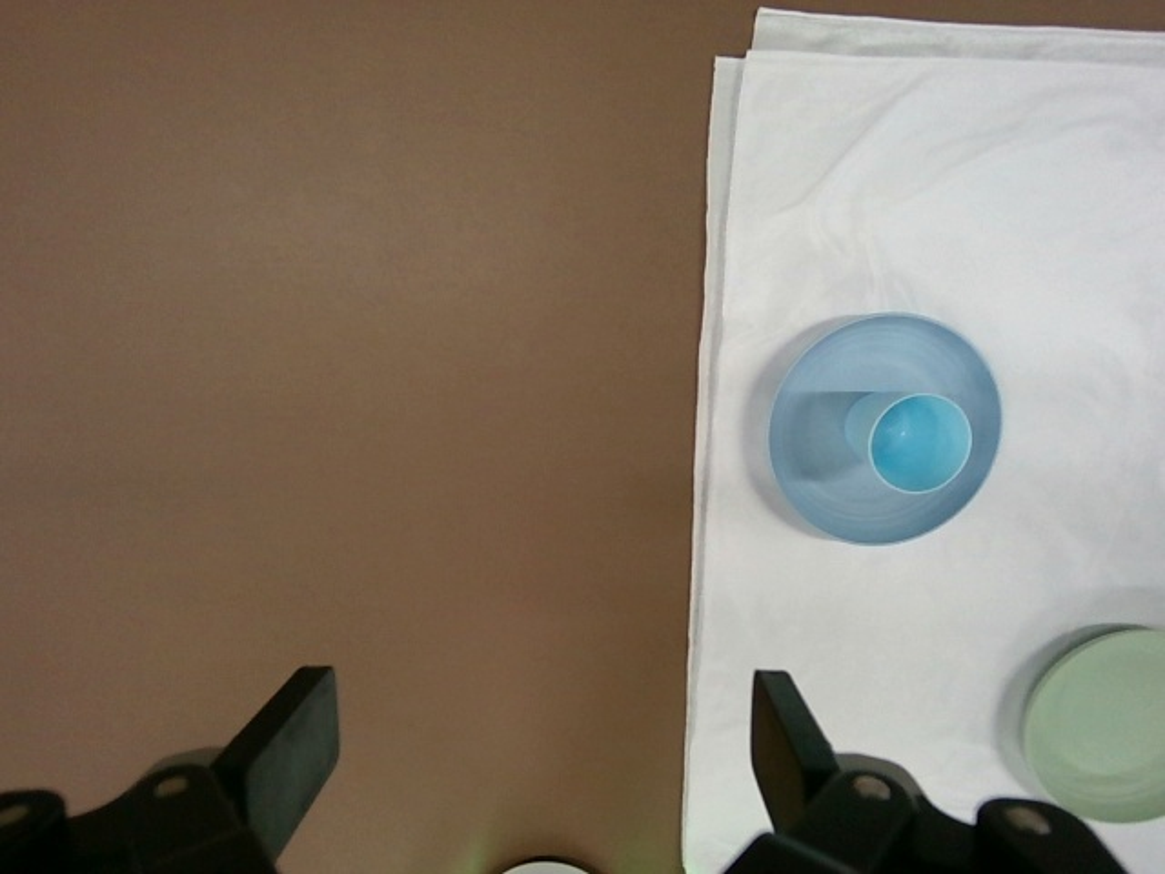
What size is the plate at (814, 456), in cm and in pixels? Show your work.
Physical size ≈ 19.9 cm
Edges: (769, 428), (1000, 428)
Apparent size = 1000 - 769 = 231 px
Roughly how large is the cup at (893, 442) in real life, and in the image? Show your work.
Physical size ≈ 9.5 cm
Edges: (847, 442), (971, 442)
Apparent size = 971 - 847 = 124 px
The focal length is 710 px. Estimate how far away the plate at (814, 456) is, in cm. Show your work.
Distance = focal length × physical size / apparent size = 710 × 19.9 / 231 = 61.2 cm
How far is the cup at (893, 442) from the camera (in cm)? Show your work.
Distance = focal length × physical size / apparent size = 710 × 9.5 / 124 = 54.4 cm
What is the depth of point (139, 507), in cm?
62.2
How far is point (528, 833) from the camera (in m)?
0.687
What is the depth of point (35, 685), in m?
0.655
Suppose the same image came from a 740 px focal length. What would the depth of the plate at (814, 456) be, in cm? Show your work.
Distance = focal length × physical size / apparent size = 740 × 19.9 / 231 = 63.7 cm
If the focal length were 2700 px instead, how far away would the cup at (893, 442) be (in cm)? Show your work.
Distance = focal length × physical size / apparent size = 2700 × 9.5 / 124 = 206.9 cm
